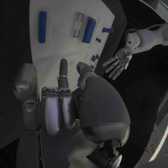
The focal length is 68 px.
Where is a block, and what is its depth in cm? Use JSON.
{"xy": [89, 29], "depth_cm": 17.0}
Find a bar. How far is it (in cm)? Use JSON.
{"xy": [42, 26], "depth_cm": 10.2}
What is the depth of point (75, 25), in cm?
15.8
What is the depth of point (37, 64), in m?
0.141
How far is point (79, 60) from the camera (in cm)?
26.2
